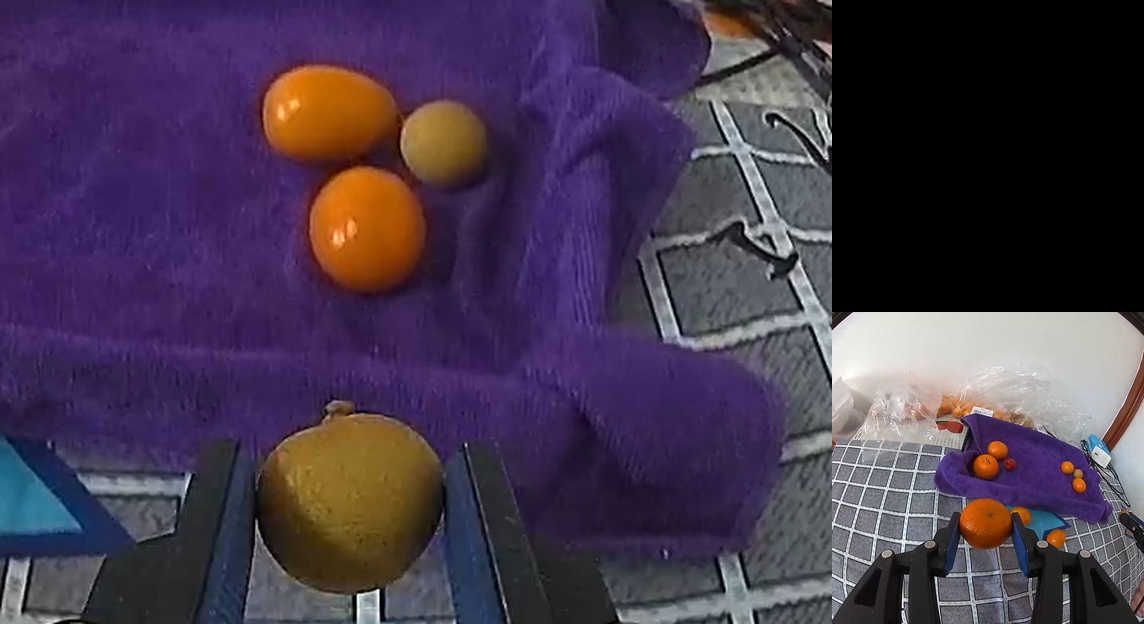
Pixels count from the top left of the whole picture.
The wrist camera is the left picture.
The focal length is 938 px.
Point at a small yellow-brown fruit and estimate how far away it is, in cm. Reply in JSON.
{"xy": [350, 508], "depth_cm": 11.4}
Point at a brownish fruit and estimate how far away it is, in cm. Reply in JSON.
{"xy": [442, 143], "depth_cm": 28.1}
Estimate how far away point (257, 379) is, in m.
0.20
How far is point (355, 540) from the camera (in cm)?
11.3
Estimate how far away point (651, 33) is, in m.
0.34
